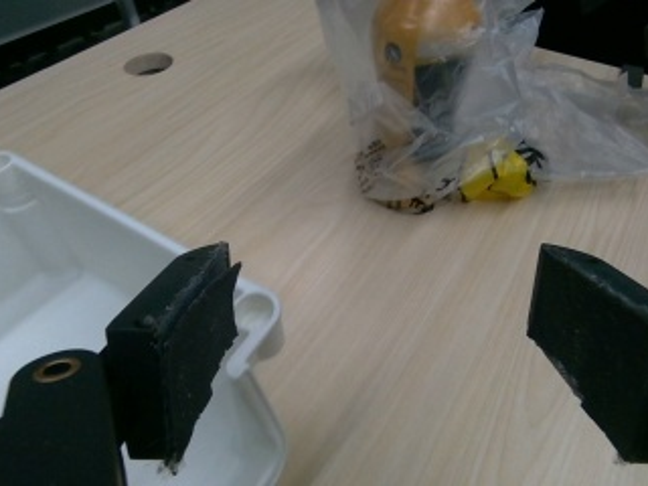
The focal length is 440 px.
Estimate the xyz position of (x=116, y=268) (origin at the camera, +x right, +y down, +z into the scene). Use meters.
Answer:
(-0.115, 0.014, 0.248)

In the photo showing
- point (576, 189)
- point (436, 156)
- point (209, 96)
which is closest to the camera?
point (436, 156)

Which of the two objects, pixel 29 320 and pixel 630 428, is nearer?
pixel 630 428

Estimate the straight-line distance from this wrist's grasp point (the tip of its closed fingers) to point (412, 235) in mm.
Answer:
189

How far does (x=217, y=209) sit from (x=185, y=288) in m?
0.248

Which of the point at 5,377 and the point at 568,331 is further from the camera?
the point at 5,377

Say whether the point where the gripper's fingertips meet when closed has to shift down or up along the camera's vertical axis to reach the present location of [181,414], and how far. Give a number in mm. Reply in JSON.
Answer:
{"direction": "down", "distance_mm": 21}

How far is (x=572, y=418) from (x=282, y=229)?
7.97 inches

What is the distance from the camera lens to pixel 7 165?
235mm

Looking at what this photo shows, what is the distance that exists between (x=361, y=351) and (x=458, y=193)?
0.137m

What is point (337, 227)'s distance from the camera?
0.998 feet

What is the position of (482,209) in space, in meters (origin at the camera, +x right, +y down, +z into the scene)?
(0.114, -0.024, 0.309)

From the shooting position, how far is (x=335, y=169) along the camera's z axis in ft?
1.129

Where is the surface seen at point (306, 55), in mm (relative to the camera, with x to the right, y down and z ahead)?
(-18, -198, 465)

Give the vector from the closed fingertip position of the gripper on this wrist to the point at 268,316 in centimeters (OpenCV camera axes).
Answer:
(-3.6, 2.1, 5.8)

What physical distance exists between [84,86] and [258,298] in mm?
379

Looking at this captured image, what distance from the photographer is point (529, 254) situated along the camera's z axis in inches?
11.09

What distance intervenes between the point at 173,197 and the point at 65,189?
0.363ft

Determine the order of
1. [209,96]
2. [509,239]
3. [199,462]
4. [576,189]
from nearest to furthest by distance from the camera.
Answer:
[199,462]
[509,239]
[576,189]
[209,96]

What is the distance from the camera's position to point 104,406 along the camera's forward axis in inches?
2.29

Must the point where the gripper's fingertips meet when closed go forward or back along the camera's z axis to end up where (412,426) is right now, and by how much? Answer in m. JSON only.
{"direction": "forward", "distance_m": 0.102}

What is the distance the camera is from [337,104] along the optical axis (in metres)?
0.402

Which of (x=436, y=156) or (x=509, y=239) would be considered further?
(x=509, y=239)

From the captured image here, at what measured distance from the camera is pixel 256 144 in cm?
36.7

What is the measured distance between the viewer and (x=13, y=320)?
0.265 m

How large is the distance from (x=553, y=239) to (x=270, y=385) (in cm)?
20.7

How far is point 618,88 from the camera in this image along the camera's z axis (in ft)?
1.221
